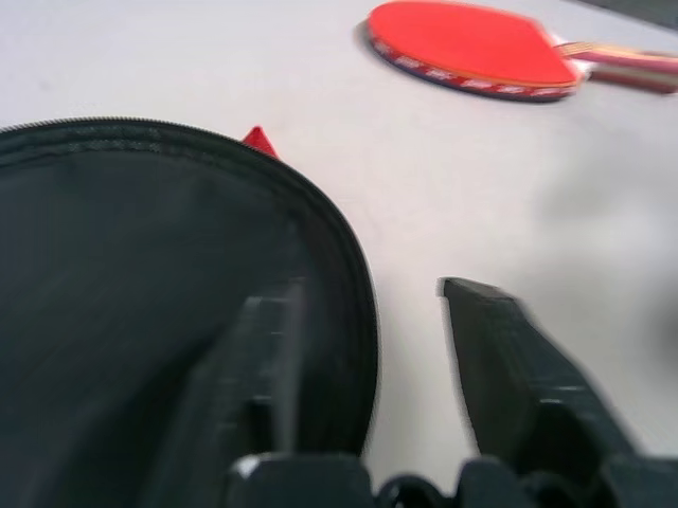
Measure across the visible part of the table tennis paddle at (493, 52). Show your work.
True size ≈ 17.7 cm
Edge pixels: (367, 22), (586, 75)
Size in pixels = √((586 − 367)² + (75 − 22)²) = 225 px
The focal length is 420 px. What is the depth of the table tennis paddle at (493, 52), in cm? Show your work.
Depth = focal length × true size / size in pixels = 420 × 17.7 / 225 = 33.0 cm
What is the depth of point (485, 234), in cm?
19.5
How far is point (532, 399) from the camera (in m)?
0.064
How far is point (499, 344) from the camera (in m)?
0.072
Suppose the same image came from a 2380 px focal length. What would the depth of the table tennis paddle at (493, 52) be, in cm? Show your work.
Depth = focal length × true size / size in pixels = 2380 × 17.7 / 225 = 187.2 cm
